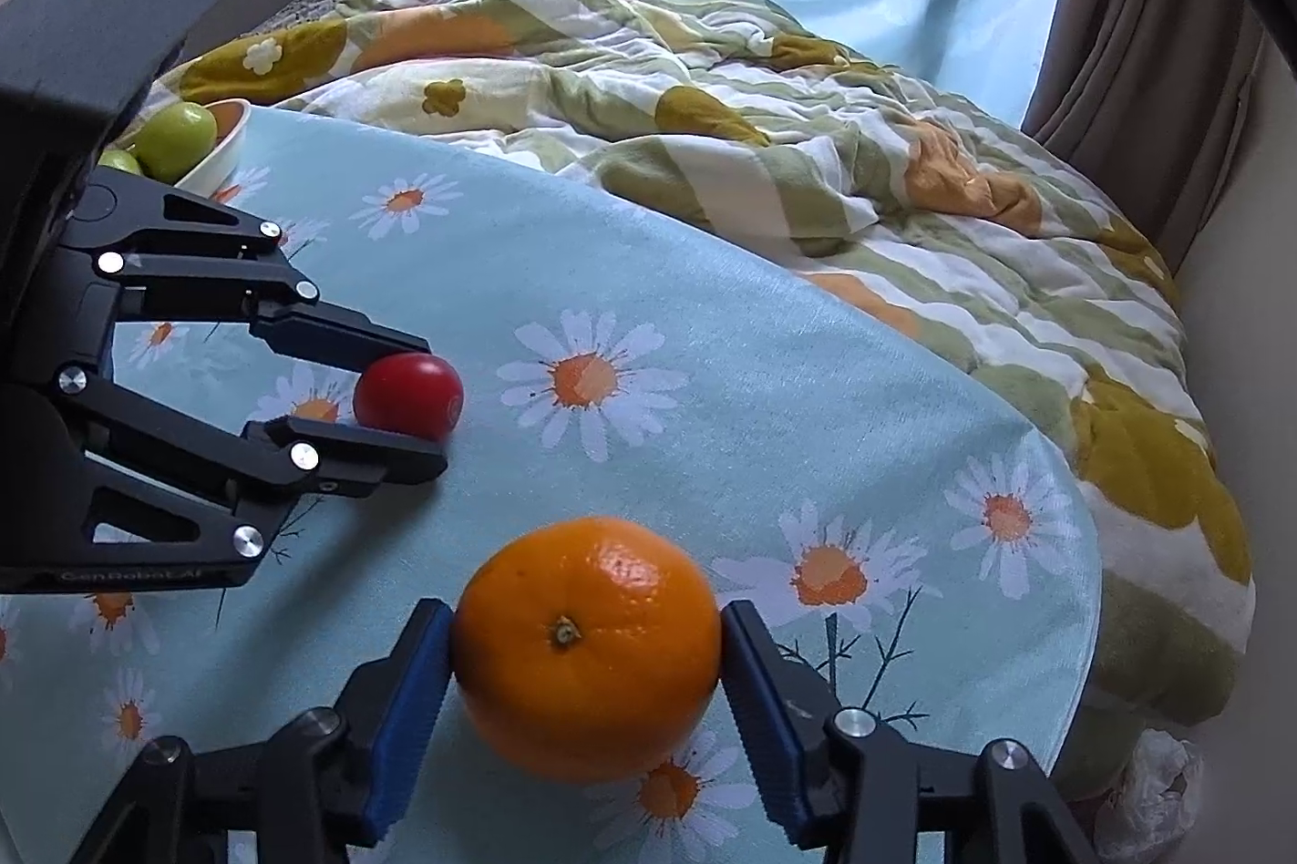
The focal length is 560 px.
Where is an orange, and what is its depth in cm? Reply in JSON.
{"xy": [587, 644], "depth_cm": 10.0}
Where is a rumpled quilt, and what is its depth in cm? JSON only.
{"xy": [763, 79], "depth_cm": 71.0}
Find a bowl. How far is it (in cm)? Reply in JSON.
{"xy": [216, 152], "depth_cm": 24.4}
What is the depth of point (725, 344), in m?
0.190
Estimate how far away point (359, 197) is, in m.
0.253
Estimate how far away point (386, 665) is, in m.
0.093
